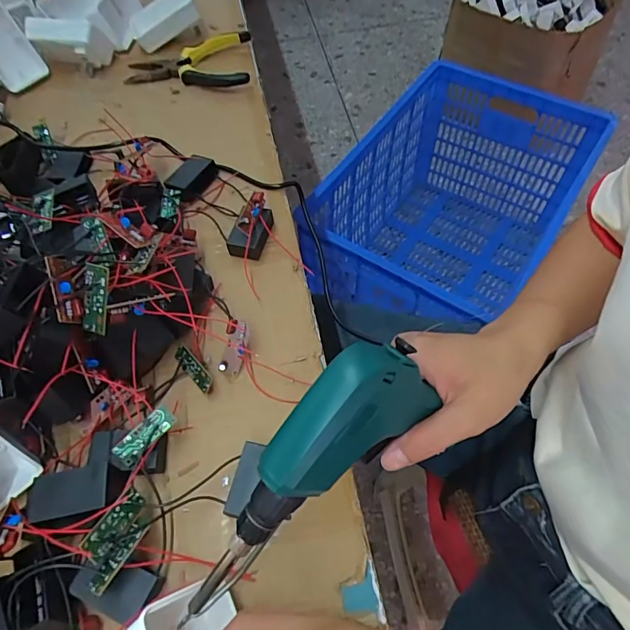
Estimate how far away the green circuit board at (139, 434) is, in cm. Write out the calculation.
Edges: (168, 409), (115, 465)
Actual size across the view ≈ 5.2 cm
Apparent size = √((168 − 115)² + (465 − 409)²) = 77 px
Focal length ≈ 450 px
Distance from the camera = focal length × actual size ÷ apparent size = 450 × 5.2 ÷ 77 = 30.4 cm
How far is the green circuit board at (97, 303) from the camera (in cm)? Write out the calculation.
Edges: (97, 264), (95, 334)
Actual size across the view ≈ 4.5 cm
Apparent size = √((97 − 95)² + (334 − 264)²) = 70 px
Distance from the camera = focal length × actual size ÷ apparent size = 450 × 4.5 ÷ 70 = 28.9 cm
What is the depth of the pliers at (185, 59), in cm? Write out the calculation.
Edges: (124, 82), (250, 33)
Actual size across the view ≈ 16.9 cm
Apparent size = √((250 − 124)² + (82 − 33)²) = 135 px
Distance from the camera = focal length × actual size ÷ apparent size = 450 × 16.9 ÷ 135 = 56.3 cm
